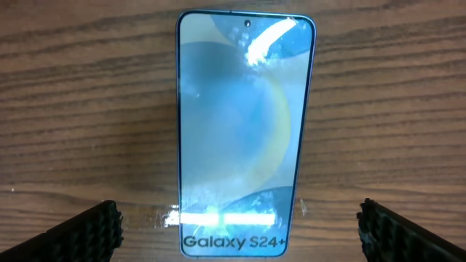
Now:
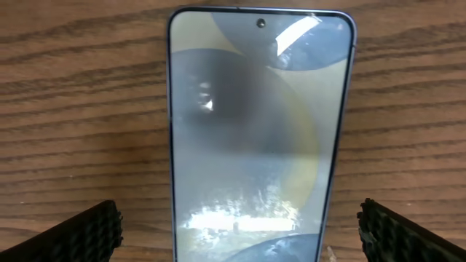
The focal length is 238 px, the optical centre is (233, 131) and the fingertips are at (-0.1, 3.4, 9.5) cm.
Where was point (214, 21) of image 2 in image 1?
[213, 21]
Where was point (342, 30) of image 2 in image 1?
[306, 30]
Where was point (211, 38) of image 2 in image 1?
[210, 34]
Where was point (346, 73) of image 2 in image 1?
[309, 61]
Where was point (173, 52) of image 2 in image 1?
[181, 44]
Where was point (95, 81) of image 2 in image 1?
[117, 67]
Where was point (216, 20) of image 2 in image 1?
[214, 20]
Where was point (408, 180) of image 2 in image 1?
[358, 144]
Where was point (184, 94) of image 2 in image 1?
[189, 78]
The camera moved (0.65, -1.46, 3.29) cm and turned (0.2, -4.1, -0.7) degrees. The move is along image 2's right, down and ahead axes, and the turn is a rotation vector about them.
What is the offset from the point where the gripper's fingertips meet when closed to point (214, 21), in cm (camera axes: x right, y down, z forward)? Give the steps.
Match in image 1: (213, 21)
Lens distortion: small
Without the rotation = (213, 21) rotated by (-0.2, 4.1, 0.7) degrees = (231, 22)
Disparity in x = 231 − 214 = 17 px
Pixels from centre = 231 − 233 = -2 px
Depth = (focal length × move right − pixels from centre × move ahead) / disparity = (238 × 0.65 − (-2) × 3.29) / 17 = (154.7 − (-6.58)) / 17 = 161.28 / 17 = 9.5 cm
Right of the camera = (x − centre x) × depth / focal length = (214 − 233) × 9.5 / 238 = -0.8 cm
Down from the camera = (y − centre y) × depth / focal length = (21 − 131) × 9.5 / 238 = -4.4 cm
Offset = (right, down, depth) − fingertips = (-0.8, -4.4, 9.5) − (-0.1, 3.4, 9.5) = (-0.7, -7.8, 0.0) cm
Between the fingers? no
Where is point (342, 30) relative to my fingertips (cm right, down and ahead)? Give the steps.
Match in image 1: (306, 30)
Lens distortion: small
Without the rotation = (306, 30) rotated by (-0.2, 4.1, 0.7) degrees = (326, 29)
Disparity in x = 326 − 342 = -16 px
Pixels from centre = 326 − 233 = 93 px
Depth = (focal length × move right − pixels from centre × move ahead) / disparity = (238 × 0.65 − 93 × 3.29) / (-16) = (154.7 − 305.97) / (-16) = -151.27 / (-16) = 9.5 cm
Right of the camera = (x − centre x) × depth / focal length = (342 − 233) × 9.5 / 238 = 4.4 cm
Down from the camera = (y − centre y) × depth / focal length = (30 − 131) × 9.5 / 238 = -4.0 cm
Offset = (right, down, depth) − fingertips = (4.4, -4.0, 9.5) − (-0.1, 3.4, 9.5) = (4.5, -7.4, 0.0) cm
Between the fingers? no
